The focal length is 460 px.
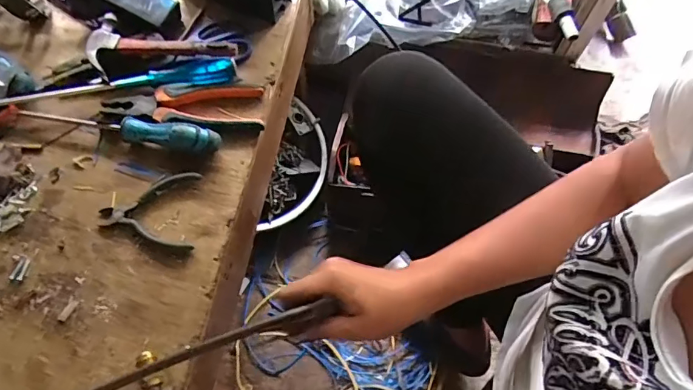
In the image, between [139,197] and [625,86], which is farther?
[625,86]

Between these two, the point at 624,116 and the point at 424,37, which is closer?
the point at 424,37

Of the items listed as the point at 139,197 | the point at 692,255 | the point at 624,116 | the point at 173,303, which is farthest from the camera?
the point at 624,116

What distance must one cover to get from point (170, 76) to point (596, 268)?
1.646 ft

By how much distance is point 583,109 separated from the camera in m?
0.849

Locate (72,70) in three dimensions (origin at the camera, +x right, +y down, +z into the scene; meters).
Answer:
(-0.337, -0.153, 0.570)

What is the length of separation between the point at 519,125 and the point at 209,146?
60.3 cm

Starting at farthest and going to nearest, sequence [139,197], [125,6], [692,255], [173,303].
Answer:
[125,6]
[139,197]
[173,303]
[692,255]

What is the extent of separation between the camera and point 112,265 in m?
0.475

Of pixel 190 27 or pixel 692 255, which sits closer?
pixel 692 255

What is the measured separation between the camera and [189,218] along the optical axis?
19.83 inches

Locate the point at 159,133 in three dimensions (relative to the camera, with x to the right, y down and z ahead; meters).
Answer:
(-0.210, -0.069, 0.521)

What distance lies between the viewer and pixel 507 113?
2.847ft

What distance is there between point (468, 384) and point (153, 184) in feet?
1.833

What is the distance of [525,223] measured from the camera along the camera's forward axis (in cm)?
41.2

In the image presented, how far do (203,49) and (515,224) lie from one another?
40.4 cm

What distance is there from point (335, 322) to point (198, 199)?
0.232 meters

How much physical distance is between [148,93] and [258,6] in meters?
0.183

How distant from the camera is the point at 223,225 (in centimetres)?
50.1

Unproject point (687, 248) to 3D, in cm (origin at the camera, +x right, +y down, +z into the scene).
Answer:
(16.5, 2.6, 22.4)

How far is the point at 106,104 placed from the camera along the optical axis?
0.559m

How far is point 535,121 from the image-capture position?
872mm

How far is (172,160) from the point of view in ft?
1.739
